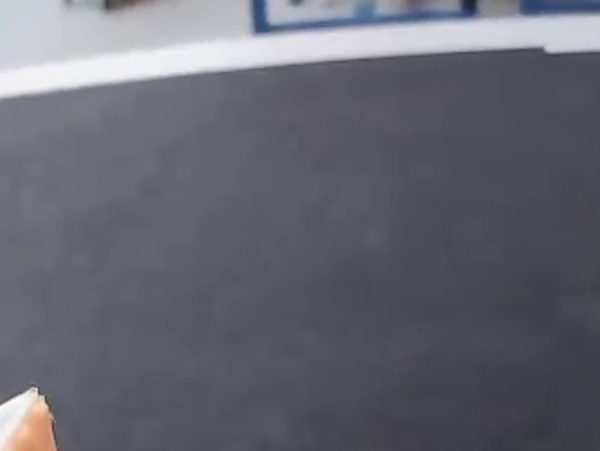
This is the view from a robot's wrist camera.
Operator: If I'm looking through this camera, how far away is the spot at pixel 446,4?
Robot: Roughly 382 cm.
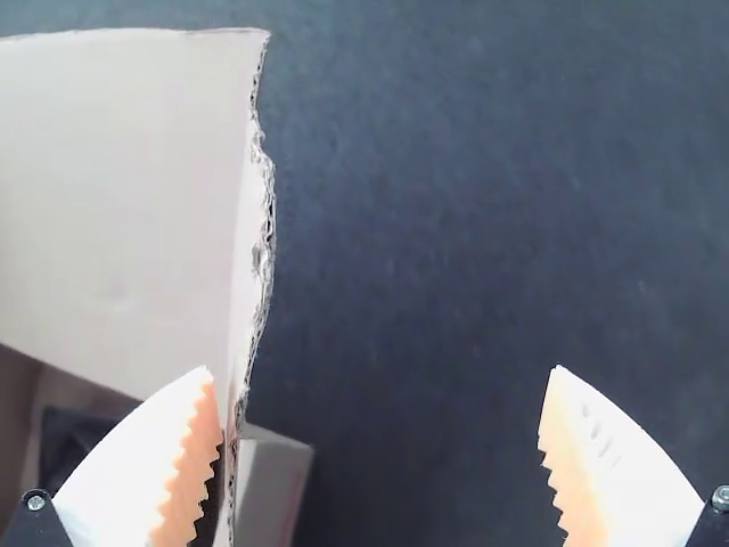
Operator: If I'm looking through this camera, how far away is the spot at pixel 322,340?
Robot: Roughly 30 cm.
